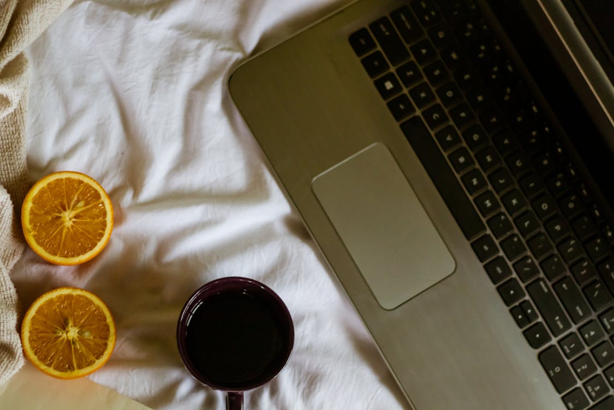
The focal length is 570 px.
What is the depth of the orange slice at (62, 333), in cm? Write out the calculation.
Edge pixels: (20, 334), (116, 334)
True span ~ 9.2 cm
Span in pixels = 116 - 20 = 96 px
Depth = focal length * true span / span in pixels = 570 * 9.2 / 96 = 54.6 cm
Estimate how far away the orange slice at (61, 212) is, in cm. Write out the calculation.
Edge pixels: (67, 171), (67, 265)
True span ~ 9.2 cm
Span in pixels = 265 - 171 = 94 px
Depth = focal length * true span / span in pixels = 570 * 9.2 / 94 = 55.8 cm
